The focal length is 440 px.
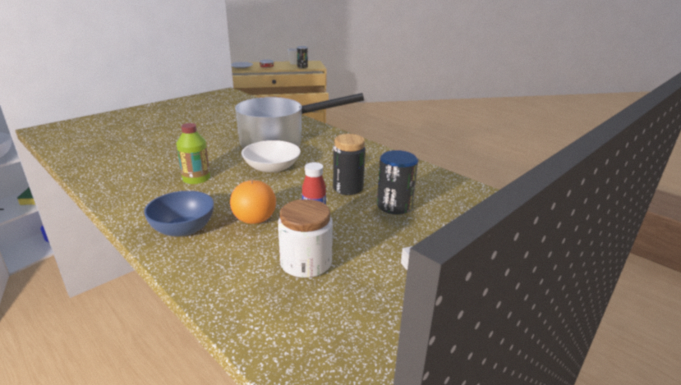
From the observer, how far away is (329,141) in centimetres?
119.8

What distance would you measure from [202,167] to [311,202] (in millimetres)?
365

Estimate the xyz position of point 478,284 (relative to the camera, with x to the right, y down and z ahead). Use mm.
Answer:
(87, 58, 278)

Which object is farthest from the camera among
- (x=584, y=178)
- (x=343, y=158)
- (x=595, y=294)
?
(x=343, y=158)

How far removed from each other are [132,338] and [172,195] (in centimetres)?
75.4

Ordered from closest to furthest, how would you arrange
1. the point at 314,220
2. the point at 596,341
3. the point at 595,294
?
the point at 314,220, the point at 595,294, the point at 596,341

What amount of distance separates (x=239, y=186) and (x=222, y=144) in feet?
1.292

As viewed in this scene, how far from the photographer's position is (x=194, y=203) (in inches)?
33.17

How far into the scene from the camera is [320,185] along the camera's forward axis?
0.756 metres

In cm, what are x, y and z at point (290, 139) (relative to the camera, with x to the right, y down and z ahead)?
(-12.8, -13.7, 112.9)

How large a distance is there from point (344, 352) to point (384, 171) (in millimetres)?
374

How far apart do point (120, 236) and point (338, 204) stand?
0.408 m

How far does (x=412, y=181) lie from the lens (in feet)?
2.764

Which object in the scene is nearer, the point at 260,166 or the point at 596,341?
the point at 260,166

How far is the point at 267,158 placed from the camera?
1078 mm

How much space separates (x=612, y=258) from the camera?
0.684 metres

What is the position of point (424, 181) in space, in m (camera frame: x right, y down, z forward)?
(0.190, -0.024, 0.999)

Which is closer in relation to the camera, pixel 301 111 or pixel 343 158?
pixel 343 158

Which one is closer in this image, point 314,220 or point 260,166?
point 314,220

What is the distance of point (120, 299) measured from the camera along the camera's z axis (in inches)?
59.13

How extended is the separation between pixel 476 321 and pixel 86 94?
1375mm

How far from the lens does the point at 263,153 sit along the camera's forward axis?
107.9 cm

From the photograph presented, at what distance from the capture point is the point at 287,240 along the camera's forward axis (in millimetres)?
663
